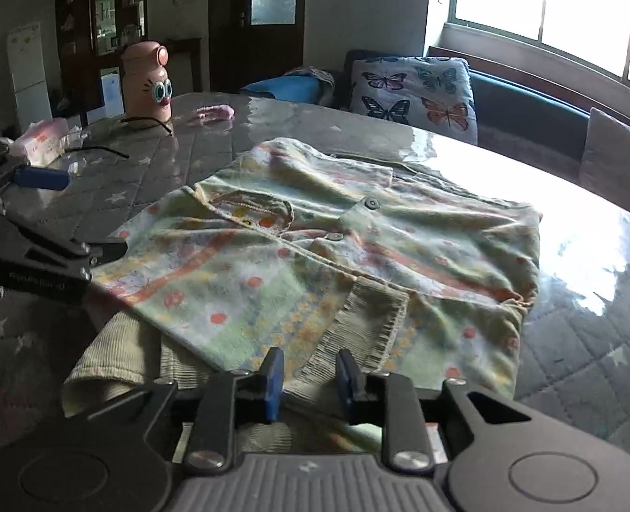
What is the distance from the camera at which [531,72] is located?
5.866 ft

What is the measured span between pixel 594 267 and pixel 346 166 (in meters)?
0.301

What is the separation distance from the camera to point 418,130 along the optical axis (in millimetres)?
552

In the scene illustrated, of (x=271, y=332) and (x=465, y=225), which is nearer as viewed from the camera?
(x=271, y=332)

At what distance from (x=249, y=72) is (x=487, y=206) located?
259.4 cm

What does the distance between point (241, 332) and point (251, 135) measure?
371mm

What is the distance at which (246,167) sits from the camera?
0.363 metres

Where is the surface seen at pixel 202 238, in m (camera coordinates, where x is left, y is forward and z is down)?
(0.080, 0.240, -0.013)

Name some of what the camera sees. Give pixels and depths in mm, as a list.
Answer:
- tissue pack (45, 143): 396 mm

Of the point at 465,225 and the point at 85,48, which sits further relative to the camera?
the point at 85,48

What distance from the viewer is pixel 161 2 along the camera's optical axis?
2.227 metres

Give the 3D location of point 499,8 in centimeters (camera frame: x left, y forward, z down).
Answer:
(-132.7, 177.3, -179.8)

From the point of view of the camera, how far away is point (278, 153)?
0.386m

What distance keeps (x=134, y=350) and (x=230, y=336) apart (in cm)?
5.1

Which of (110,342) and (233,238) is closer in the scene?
(110,342)

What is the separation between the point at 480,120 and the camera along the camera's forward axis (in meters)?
1.537

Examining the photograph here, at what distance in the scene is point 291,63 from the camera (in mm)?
2187

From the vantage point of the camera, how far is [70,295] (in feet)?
0.516
